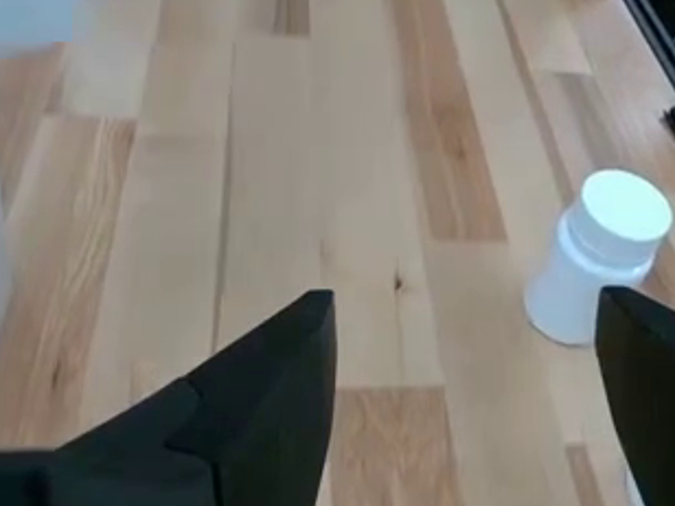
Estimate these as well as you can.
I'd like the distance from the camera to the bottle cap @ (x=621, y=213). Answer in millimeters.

Roughly 262 millimeters.

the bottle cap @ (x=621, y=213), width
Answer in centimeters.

The bottle cap @ (x=621, y=213): about 3.3 centimeters.

